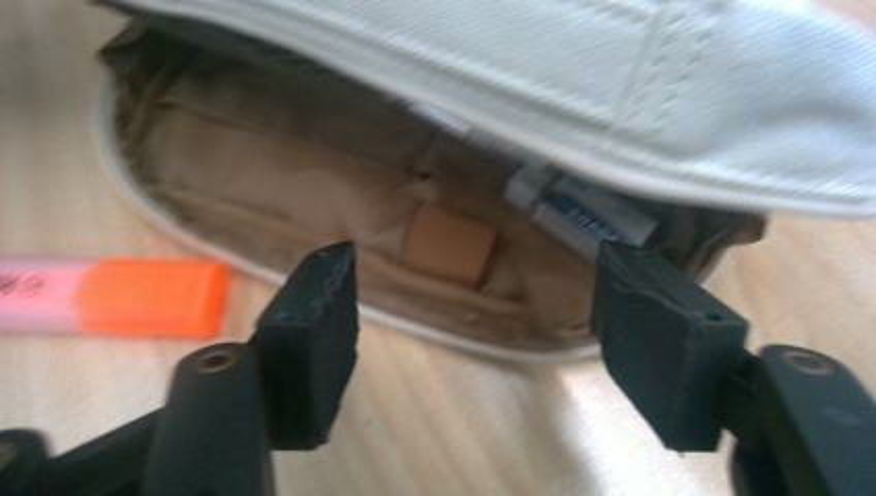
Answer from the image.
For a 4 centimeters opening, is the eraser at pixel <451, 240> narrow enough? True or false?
true

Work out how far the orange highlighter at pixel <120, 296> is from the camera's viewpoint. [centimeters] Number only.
14

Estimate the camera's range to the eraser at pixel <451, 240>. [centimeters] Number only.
14

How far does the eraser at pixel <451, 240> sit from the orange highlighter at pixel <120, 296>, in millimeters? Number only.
104

